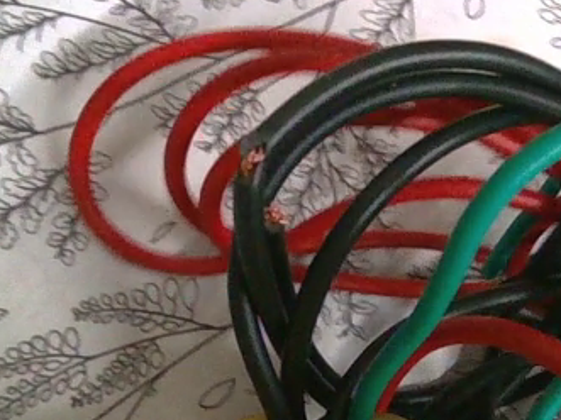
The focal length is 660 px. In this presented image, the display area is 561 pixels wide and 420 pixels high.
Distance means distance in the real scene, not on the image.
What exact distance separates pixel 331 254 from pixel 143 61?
0.047 metres

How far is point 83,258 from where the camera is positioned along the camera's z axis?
0.335ft

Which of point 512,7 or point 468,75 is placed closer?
point 468,75

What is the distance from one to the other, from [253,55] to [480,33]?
5.2 centimetres

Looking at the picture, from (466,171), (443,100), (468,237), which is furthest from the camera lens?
(466,171)

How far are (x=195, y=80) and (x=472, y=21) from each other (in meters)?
0.062

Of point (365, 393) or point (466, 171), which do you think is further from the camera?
point (466, 171)

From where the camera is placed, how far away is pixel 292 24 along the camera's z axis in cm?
12.2

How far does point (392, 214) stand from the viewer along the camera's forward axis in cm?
12.1

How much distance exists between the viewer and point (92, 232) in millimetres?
103

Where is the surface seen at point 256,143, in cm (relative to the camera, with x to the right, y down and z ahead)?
(-0.3, -0.8, 8.3)

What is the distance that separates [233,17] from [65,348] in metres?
0.063

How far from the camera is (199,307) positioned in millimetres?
106

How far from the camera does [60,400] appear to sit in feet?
0.318

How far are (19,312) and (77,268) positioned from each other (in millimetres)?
10

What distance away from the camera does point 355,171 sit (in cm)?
12.0

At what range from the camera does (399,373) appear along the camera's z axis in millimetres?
89

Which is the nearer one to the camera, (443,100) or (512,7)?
(443,100)

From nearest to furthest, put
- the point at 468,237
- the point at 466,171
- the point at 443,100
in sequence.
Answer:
the point at 468,237 → the point at 443,100 → the point at 466,171

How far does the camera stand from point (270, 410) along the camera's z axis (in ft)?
0.281

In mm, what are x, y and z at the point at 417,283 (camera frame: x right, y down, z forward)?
(24, 13, 114)

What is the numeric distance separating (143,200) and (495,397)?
0.063 meters

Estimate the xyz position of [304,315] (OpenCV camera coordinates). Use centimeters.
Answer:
(0.3, 1.4, 8.5)
